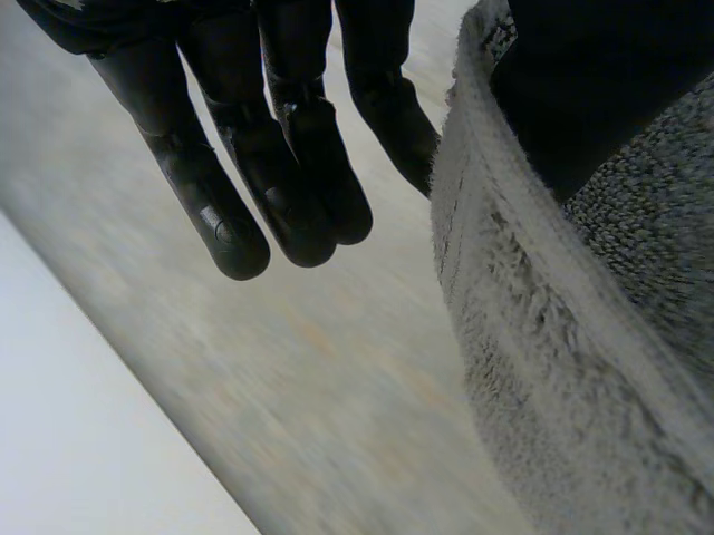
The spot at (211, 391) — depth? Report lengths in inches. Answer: 23.4 in.
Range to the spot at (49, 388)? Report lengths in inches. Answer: 22.8 in.
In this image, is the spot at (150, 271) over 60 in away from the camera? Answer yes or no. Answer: No.
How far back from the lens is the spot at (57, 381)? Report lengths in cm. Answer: 58.8 cm.
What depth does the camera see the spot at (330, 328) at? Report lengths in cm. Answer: 55.9 cm.
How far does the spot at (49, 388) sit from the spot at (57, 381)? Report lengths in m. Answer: 0.012 m.
